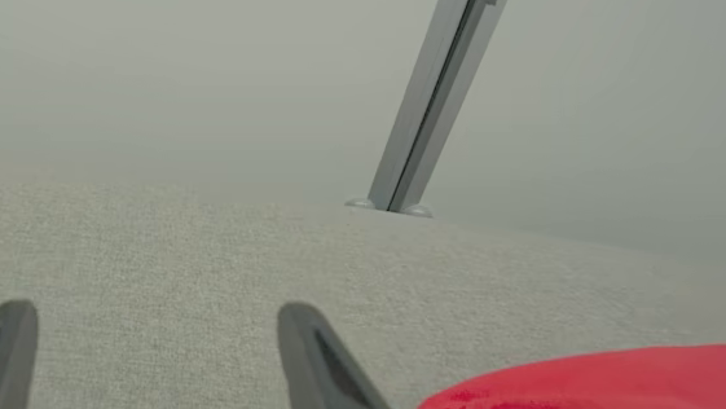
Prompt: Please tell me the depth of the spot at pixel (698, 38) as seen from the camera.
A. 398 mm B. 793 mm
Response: B

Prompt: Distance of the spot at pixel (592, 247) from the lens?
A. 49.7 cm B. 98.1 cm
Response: A

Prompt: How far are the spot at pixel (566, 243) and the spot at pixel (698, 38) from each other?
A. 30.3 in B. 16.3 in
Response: B

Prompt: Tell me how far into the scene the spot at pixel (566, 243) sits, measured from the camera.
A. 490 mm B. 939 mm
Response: A

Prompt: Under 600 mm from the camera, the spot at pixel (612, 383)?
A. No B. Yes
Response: B

